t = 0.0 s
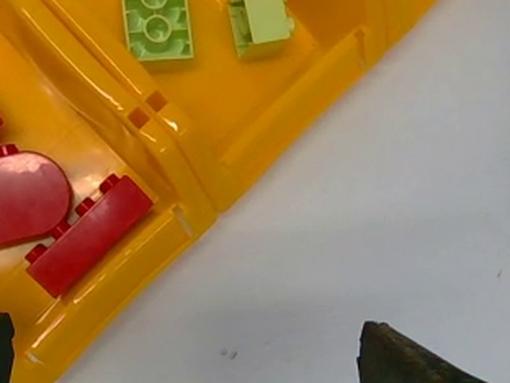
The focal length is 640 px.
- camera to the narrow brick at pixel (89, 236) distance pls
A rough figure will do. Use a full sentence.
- The camera sees the narrow brick at pixel (89, 236) at a depth of 29 centimeters.
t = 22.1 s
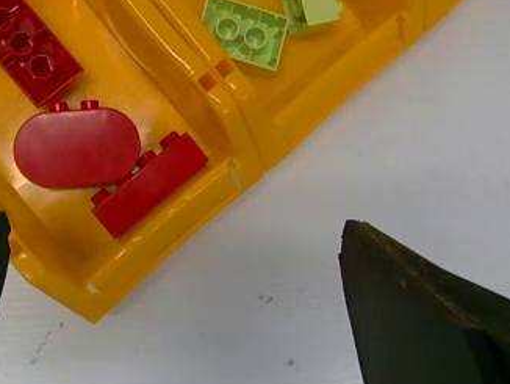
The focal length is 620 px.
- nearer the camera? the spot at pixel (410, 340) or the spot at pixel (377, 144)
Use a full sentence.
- Of the spot at pixel (377, 144) and the spot at pixel (410, 340), the one nearer the lens is the spot at pixel (410, 340).
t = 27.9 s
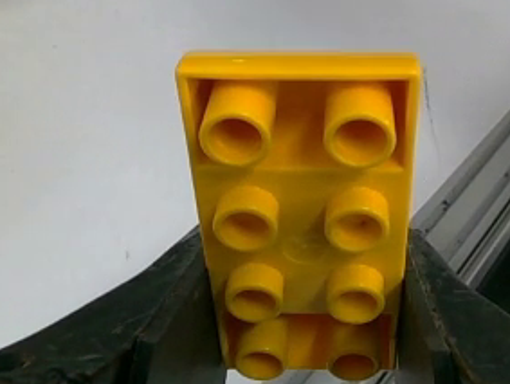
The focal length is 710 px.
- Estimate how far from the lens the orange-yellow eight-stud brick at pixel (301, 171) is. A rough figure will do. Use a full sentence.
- The range from the camera to the orange-yellow eight-stud brick at pixel (301, 171) is 10 centimeters.
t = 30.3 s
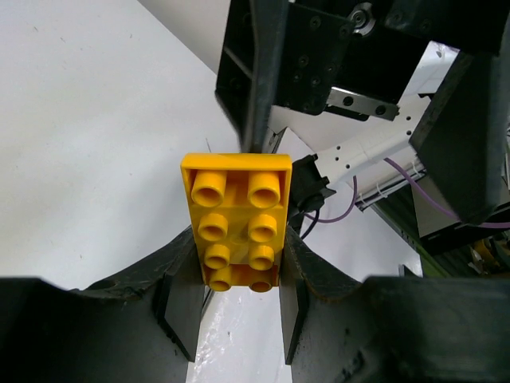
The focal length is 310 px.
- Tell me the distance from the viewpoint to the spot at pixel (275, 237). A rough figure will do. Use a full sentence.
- The z-distance from the camera to the spot at pixel (275, 237) is 11 centimeters.
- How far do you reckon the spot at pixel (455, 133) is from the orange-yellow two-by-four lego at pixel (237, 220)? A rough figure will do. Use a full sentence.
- The 3D distance between the spot at pixel (455, 133) and the orange-yellow two-by-four lego at pixel (237, 220) comes to 11 centimeters.
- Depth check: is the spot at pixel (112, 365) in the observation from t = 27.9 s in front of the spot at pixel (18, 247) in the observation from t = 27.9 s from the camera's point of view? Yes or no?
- yes
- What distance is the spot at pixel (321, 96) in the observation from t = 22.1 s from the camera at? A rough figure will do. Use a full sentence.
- The camera is separated from the spot at pixel (321, 96) in the observation from t = 22.1 s by 33 centimeters.
